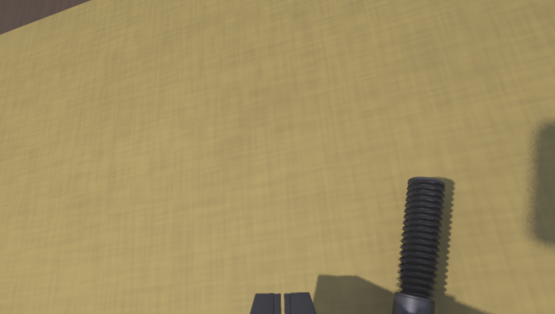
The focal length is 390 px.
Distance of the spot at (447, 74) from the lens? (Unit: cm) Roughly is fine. 20 cm.
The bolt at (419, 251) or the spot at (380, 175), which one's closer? The bolt at (419, 251).
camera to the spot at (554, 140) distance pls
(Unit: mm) 168 mm.
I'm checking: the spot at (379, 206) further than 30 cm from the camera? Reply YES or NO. NO.
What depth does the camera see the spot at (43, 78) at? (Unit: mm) 307 mm.
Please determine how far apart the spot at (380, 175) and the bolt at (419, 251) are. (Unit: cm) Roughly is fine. 5 cm.
